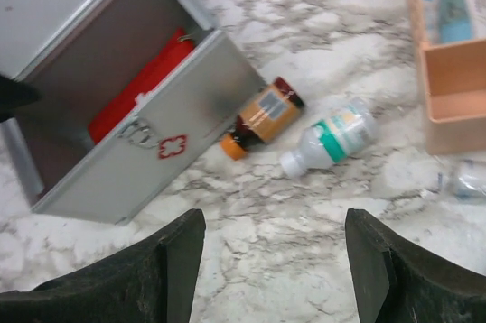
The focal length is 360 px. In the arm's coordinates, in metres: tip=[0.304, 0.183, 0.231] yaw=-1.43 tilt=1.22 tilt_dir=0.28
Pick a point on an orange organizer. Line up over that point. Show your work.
Orange organizer: at (478, 88)
Where the gripper would land: (359, 254)
Error right in the image ≈ 0.127 m
Error up in the image ≈ 0.149 m
Image right, in the arm's axes = (cos(yaw), sin(yaw)) = (cos(-1.43), sin(-1.43)) = (0.140, -0.990)
Image up, in the arm's axes = (-sin(yaw), cos(yaw)) = (0.990, 0.140)
Move = error right * image right + error up * image up = 0.127 * (0.140, -0.990) + 0.149 * (0.990, 0.140) = (0.165, -0.105) m
Target = tip + move = (0.304, 0.183) + (0.165, -0.105) = (0.469, 0.078) m
Distance to move = sqrt(0.165^2 + (-0.105)^2) = 0.196 m
Lined up before moving (within 0.02 m)? 0.196 >= 0.02, so no
